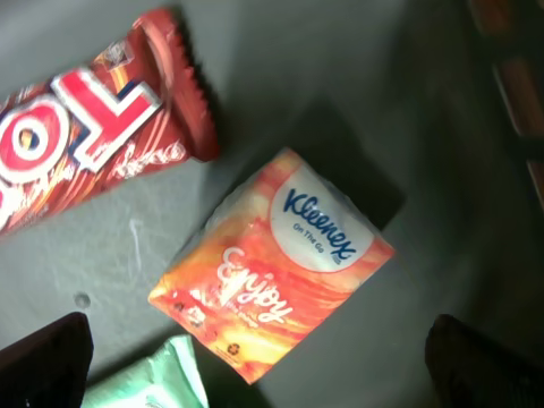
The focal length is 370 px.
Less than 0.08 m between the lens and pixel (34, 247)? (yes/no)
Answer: no
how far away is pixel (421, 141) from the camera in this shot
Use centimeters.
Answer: about 14 cm
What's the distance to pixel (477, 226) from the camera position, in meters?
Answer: about 0.15 m
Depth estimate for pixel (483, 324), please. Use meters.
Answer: about 0.16 m
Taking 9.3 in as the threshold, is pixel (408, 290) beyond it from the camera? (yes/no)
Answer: no
